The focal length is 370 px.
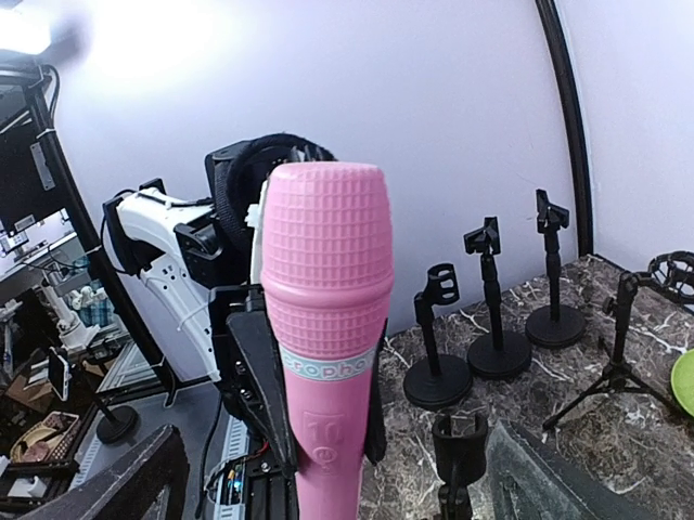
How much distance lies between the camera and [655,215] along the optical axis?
19.99 inches

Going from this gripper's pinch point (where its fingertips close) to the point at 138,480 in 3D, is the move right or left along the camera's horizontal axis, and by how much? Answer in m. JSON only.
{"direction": "left", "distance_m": 0.047}

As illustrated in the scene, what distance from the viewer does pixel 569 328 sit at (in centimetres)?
52.7

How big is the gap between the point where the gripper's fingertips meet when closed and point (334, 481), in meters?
0.066

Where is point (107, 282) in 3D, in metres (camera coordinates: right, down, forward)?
(-0.456, 0.042, 0.643)

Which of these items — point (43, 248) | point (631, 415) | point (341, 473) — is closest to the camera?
point (341, 473)

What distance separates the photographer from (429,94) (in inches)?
24.23

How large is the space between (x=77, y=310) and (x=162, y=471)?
4.423 ft

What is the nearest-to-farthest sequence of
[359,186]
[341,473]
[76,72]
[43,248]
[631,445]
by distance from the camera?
[359,186] < [341,473] < [631,445] < [76,72] < [43,248]

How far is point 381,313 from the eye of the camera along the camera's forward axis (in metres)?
0.119

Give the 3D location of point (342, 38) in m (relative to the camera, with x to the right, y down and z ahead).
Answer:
(0.009, -0.384, 0.563)

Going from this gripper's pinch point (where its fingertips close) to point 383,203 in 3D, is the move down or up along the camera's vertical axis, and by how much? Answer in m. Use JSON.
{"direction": "up", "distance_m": 0.069}

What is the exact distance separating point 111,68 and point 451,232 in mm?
724

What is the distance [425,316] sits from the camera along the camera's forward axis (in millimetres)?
499

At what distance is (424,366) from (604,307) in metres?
0.305

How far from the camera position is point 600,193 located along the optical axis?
0.658 metres

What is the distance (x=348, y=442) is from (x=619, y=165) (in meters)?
0.748

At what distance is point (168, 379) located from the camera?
0.745 m

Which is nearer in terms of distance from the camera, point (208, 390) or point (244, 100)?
point (244, 100)

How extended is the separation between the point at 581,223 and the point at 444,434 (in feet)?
2.399

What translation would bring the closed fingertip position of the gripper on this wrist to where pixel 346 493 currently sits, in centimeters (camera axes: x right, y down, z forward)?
(0.4, 5.5, 5.4)

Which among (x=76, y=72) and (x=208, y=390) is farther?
(x=208, y=390)

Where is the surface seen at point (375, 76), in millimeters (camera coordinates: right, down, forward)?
(68, -323, 594)

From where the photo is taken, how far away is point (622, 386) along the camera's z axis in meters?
0.356

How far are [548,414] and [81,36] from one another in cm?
98.9

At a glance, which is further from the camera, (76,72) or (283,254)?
(76,72)

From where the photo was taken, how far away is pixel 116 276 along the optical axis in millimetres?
654
